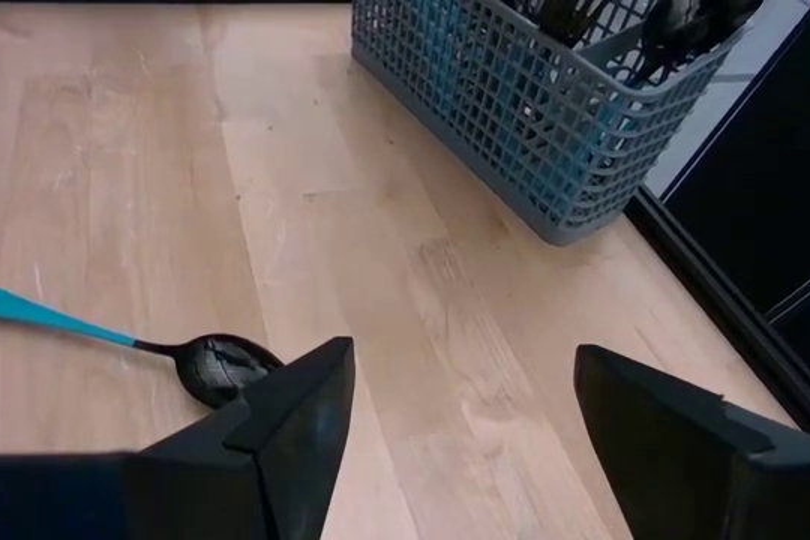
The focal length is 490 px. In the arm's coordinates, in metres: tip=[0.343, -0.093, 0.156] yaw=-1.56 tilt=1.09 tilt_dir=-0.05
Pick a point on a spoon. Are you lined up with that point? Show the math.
Spoon: at (224, 362)
Going straight down, the gripper lands at: (401, 536)
Offset right in the picture ≈ -0.096 m
Offset up in the picture ≈ 0.073 m
Picture right, in the arm's axes = (cos(yaw), sin(yaw)) = (cos(-1.56), sin(-1.56)) = (0.011, -1.000)
Picture up, in the arm's axes = (-sin(yaw), cos(yaw)) = (1.000, 0.011)
Move = offset right * picture right + offset up * picture up = -0.096 * (0.011, -1.000) + 0.073 * (1.000, 0.011) = (0.072, 0.097) m
New position = tip + move = (0.343, -0.093) + (0.072, 0.097) = (0.415, 0.004) m
Length of the move = sqrt(0.072^2 + 0.097^2) = 0.121 m
Lined up (within 0.02 m)? 0.121 >= 0.02, so no
